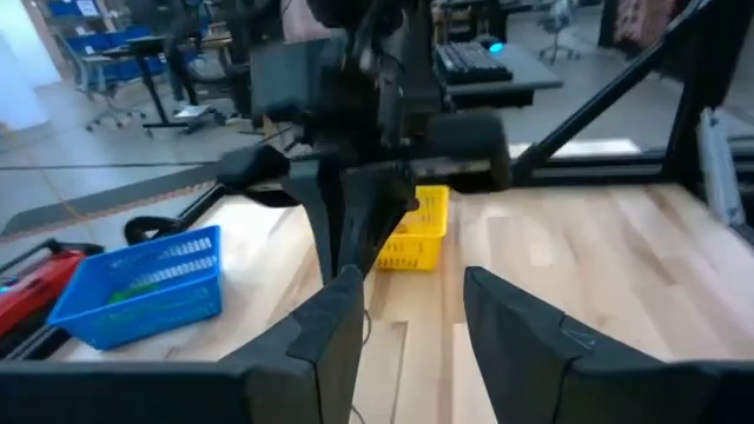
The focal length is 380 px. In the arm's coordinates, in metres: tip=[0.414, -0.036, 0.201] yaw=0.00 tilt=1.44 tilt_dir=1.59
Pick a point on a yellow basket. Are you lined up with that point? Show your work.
Yellow basket: pixel (409, 252)
Where the gripper would land if it went straight down: below the image
Error right in the image ~ 0.005 m
Error up in the image ~ 0.265 m
Image right, in the arm's axes = (cos(yaw), sin(yaw)) = (cos(0.00), sin(0.00)) = (1.000, 0.000)
Image up, in the arm's axes = (-sin(yaw), cos(yaw)) = (0.000, 1.000)
Move = error right * image right + error up * image up = 0.005 * (1.000, 0.000) + 0.265 * (0.000, 1.000) = (0.005, 0.265) m
Target = tip + move = (0.414, -0.036) + (0.005, 0.265) = (0.419, 0.229) m
Length of the move = sqrt(0.005**2 + 0.265**2) = 0.265 m
Lined up (within 0.02 m)? 0.265 >= 0.02, so no
